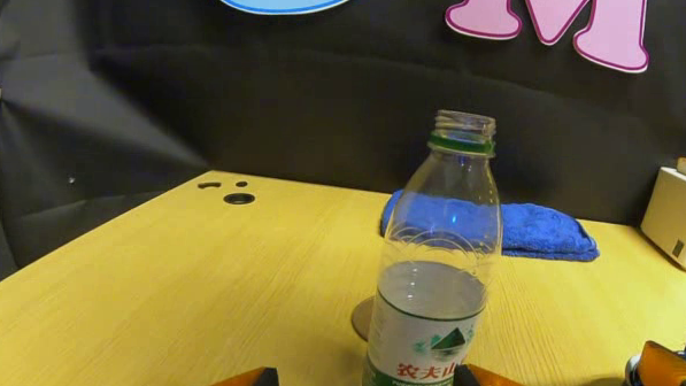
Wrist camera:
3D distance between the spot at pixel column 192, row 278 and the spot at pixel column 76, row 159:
46.7 cm
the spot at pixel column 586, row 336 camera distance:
29.9 cm
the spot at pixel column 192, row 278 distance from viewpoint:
38.1 cm
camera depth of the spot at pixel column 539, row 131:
54.8 cm
